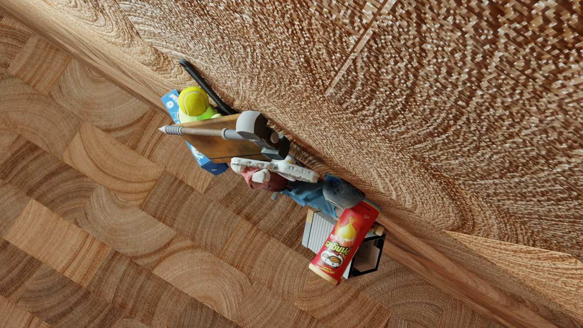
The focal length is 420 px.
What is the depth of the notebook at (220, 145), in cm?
97.1
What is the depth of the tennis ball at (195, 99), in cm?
90.7
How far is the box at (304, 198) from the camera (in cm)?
125.4
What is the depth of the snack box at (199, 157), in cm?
125.0
